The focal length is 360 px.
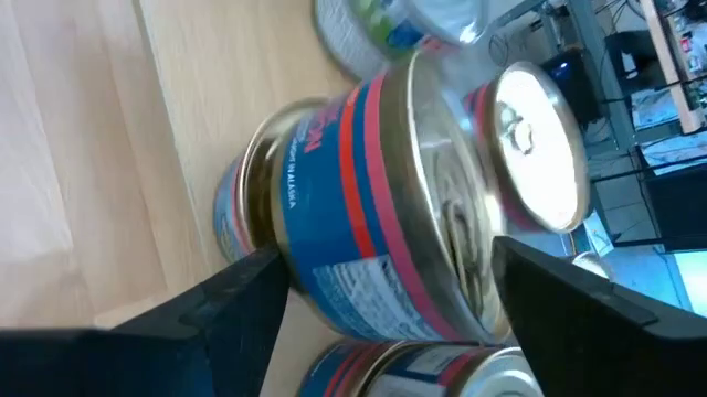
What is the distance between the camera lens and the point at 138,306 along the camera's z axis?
25.8cm

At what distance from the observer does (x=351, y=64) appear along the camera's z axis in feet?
0.699

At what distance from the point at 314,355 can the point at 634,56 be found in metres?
2.935

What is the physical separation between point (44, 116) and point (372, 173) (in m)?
0.277

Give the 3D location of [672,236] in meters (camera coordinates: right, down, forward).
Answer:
(2.147, 0.251, 2.382)

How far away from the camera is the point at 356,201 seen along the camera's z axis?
0.276 ft

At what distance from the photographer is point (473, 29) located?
20.0cm

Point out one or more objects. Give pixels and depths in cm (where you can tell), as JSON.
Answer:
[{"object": "gold-topped can", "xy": [376, 210], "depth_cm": 8.1}, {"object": "gold lid", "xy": [453, 221]}]

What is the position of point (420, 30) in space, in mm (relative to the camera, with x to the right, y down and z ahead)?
(35, -86, 182)

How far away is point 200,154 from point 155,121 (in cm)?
16.3

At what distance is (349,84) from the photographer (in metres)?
0.226

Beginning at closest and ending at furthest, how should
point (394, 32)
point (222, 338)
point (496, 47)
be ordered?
point (222, 338), point (394, 32), point (496, 47)

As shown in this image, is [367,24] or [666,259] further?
[666,259]

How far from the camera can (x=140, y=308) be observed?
25.8 centimetres

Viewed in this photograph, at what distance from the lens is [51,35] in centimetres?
25.7

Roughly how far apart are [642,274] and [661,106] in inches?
54.79

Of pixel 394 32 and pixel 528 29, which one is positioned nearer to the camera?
pixel 394 32

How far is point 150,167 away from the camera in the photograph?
28.1 centimetres
